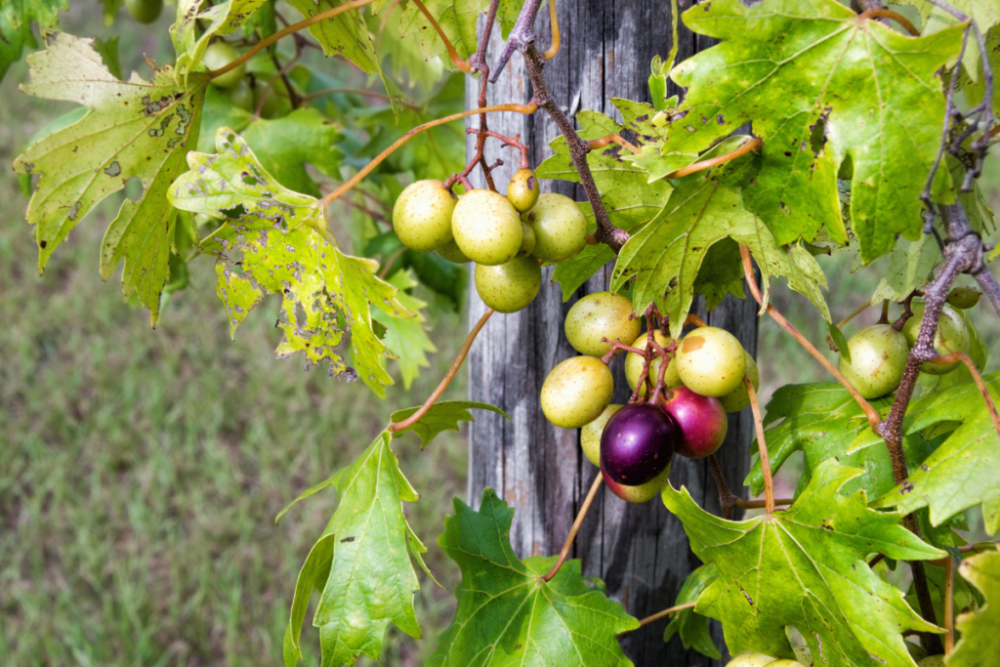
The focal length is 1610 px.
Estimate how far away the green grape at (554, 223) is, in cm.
54.6
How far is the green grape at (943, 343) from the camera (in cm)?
56.6
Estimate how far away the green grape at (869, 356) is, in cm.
57.6
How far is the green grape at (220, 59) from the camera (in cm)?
74.3
